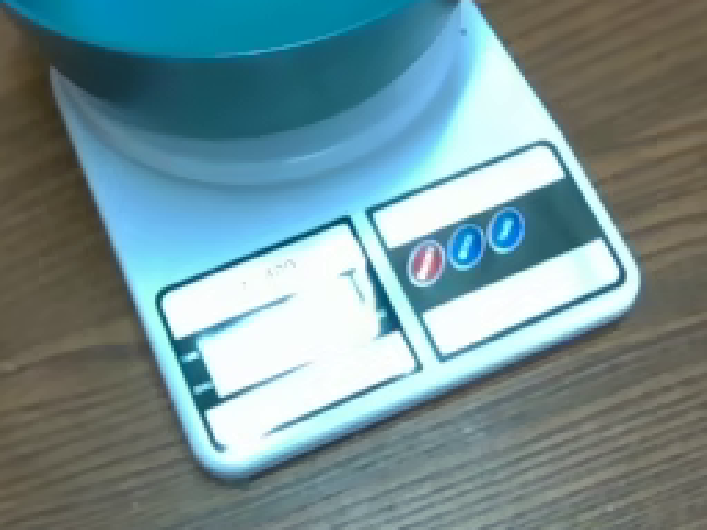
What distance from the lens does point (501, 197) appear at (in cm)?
29.8

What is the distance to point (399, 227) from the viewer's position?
0.292m

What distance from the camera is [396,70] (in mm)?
264

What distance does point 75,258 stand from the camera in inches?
12.22

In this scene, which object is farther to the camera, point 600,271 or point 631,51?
point 631,51

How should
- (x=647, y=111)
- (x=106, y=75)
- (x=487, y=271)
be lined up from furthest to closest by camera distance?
(x=647, y=111)
(x=487, y=271)
(x=106, y=75)

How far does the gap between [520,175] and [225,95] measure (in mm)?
111

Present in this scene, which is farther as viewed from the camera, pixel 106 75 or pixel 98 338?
pixel 98 338

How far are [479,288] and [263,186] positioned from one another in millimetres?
77

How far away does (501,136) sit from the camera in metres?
0.307

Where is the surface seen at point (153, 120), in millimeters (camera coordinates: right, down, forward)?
(-58, -42, 259)

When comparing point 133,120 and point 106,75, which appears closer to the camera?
point 106,75

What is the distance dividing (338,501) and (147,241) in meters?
0.102

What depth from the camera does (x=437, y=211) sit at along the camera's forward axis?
0.968ft

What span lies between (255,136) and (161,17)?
0.069 metres

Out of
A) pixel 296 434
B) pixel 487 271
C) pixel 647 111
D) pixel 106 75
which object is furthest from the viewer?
pixel 647 111

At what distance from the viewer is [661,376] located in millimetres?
291

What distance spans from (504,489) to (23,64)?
24.1 centimetres

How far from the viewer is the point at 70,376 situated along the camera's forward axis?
0.951 feet

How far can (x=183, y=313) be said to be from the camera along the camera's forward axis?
27.9 cm

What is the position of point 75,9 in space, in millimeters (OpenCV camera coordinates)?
(-94, -86, 301)

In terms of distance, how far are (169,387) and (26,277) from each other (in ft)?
0.250

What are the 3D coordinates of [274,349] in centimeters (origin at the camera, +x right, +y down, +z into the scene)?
(-2.5, 2.6, 27.6)
